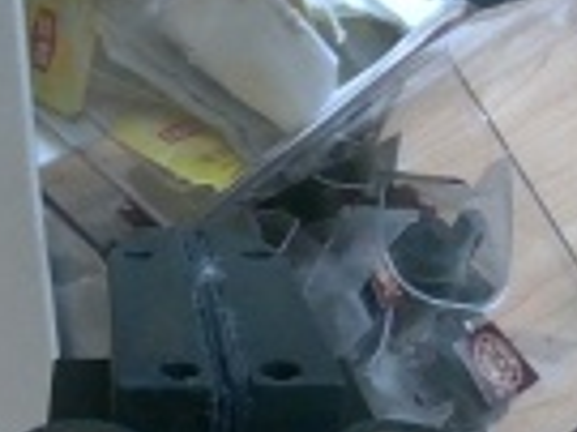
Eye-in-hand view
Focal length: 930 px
Is it the case that pixel (151, 160) is closer to the camera than pixel (288, 395)? (Y/N)
Answer:
N.
depth of pixel (275, 109)
Answer:
177 millimetres.
Which sits closer to the camera, pixel (463, 305) or pixel (271, 292), in this frame?
Answer:
Pixel (271, 292).
What distance is there between pixel (151, 160) and pixel (271, 292)?
Answer:
96 millimetres.
